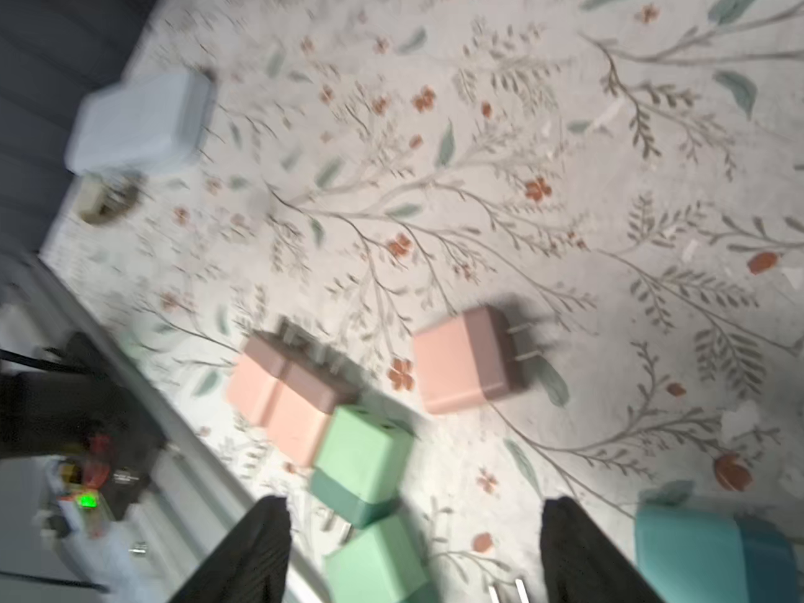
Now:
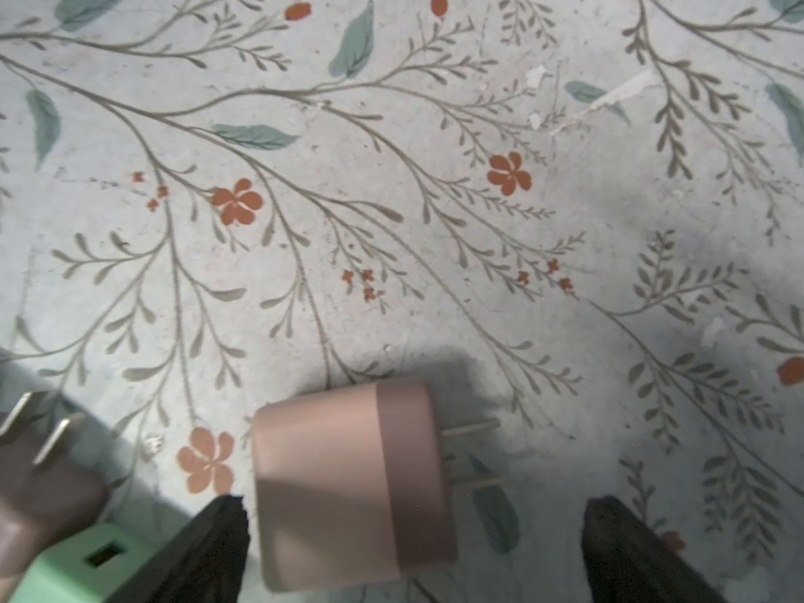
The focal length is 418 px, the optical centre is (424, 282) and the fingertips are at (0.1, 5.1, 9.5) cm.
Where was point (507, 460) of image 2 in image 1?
[556, 353]
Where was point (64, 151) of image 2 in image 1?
[326, 243]
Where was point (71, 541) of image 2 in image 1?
[349, 405]
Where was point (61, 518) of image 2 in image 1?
[344, 395]
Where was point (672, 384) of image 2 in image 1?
[662, 289]
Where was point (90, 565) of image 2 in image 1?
[358, 415]
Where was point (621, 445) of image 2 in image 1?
[630, 333]
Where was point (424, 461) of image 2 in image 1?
[489, 342]
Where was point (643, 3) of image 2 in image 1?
[611, 58]
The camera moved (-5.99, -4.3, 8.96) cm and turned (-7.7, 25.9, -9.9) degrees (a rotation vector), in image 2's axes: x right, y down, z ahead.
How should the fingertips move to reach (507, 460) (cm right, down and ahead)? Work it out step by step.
In image 1: (556, 353)
Lens distortion: small
Without the rotation = (556, 353) rotated by (7.7, -25.9, 9.9) degrees = (354, 299)
Shift in y = 299 − 460 = -161 px
Pixels from centre = 299 − 282 = 17 px
Depth = (focal length × move down − pixels from centre × move ahead) / shift = (418 × (-4.3) − 17 × 8.96) / (-161) = (-1797.4 − 152.32) / (-161) = -1949.72 / (-161) = 12.1 cm
Right of the camera ≈ 2.4 cm
Down from the camera ≈ 4.8 cm
Offset = (right, down, depth) − fingertips = (2.4, 4.8, 12.1) − (0.1, 5.1, 9.5) = (2.3, -0.3, 2.6) cm
Between the fingers? no
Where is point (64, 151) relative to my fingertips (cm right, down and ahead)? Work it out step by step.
In image 1: (326, 243)
Lens distortion: small
Without the rotation = (326, 243) rotated by (7.7, -25.9, 9.9) degrees = (96, 126)
Shift in x = 96 − 64 = 32 px
Pixels from centre = 96 − 424 = -328 px
Depth = (focal length × move right − pixels from centre × move ahead) / shift = (418 × (-5.99) − (-328) × 8.96) / 32 = (-2503.82 − (-2938.88)) / 32 = 435.06 / 32 = 13.6 cm
Right of the camera ≈ -11.7 cm
Down from the camera ≈ -3.9 cm
Offset = (right, down, depth) − fingertips = (-11.7, -3.9, 13.6) − (0.1, 5.1, 9.5) = (-11.8, -9.0, 4.1) cm
Between the fingers? no
